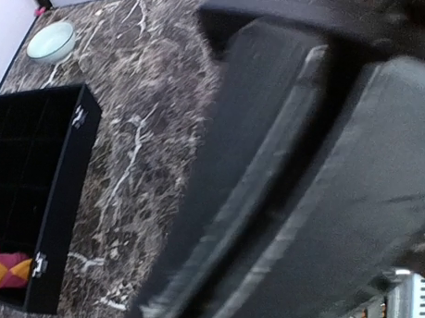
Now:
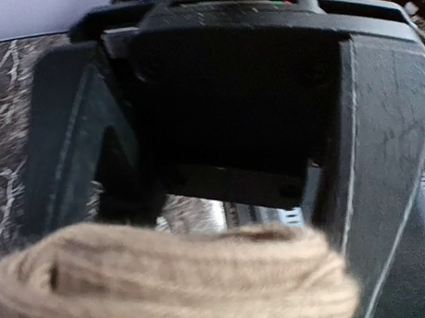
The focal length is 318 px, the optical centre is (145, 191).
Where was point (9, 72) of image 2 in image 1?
[138, 23]
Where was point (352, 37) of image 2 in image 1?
moved
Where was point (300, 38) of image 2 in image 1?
moved
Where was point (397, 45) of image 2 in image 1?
out of view
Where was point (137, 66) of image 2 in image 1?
moved
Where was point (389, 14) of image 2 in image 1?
moved
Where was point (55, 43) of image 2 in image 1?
out of view
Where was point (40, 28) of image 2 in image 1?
out of view
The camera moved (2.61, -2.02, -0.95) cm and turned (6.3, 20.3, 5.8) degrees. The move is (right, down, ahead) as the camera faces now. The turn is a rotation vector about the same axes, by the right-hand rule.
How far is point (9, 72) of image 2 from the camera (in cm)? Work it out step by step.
Match in image 1: (138, 23)
Lens distortion: too large to triangulate
Depth by eye ≈ 61.5 cm
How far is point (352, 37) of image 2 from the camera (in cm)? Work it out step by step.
Match in image 1: it moved, so can't triangulate
Depth by eye ≈ 4.8 cm
